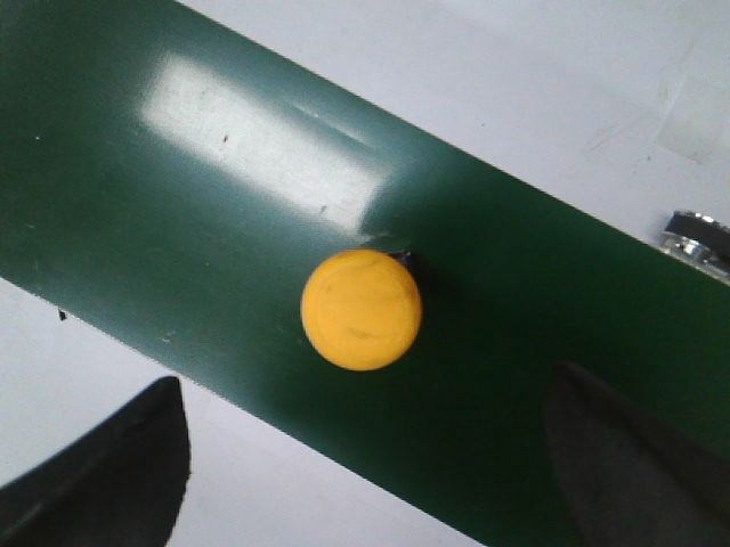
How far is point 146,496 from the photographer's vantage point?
94mm

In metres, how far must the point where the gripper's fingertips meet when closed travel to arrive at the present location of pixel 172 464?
0.040

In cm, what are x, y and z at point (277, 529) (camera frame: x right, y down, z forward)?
(-4.9, 15.7, 33.0)

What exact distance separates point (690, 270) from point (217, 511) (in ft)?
0.919

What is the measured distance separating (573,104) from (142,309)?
24.0 cm

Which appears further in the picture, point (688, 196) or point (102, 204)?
point (688, 196)

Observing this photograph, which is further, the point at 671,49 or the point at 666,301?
the point at 671,49

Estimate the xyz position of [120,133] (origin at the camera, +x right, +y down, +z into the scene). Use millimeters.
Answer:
(-107, -56, 251)

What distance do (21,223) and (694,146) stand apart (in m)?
0.335

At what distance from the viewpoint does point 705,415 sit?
0.238 m

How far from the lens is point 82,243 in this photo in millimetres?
255

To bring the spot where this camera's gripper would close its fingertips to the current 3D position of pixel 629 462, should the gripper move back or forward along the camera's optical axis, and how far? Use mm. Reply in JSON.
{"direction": "back", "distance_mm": 33}

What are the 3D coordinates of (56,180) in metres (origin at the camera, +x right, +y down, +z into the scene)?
(-0.140, -0.037, 0.259)

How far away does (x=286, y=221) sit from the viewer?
248 mm

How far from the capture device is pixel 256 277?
0.250 m

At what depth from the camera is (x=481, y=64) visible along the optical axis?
11.92 inches

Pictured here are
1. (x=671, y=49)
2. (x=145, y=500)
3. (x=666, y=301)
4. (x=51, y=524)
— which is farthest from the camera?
(x=671, y=49)

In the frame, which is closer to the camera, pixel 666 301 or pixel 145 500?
pixel 145 500

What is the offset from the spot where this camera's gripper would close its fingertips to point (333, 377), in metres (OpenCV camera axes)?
(-0.015, 0.021, 0.134)

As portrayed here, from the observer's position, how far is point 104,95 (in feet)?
0.822

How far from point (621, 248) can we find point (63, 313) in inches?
12.02

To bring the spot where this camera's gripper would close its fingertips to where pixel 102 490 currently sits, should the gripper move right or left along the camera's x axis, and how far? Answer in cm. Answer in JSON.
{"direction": "left", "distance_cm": 3.9}

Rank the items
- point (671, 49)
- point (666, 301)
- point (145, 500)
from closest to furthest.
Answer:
point (145, 500)
point (666, 301)
point (671, 49)

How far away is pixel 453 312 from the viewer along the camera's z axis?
24.4 cm

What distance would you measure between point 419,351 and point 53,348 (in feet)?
0.749

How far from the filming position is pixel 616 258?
0.776 feet

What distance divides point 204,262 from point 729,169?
0.884 feet
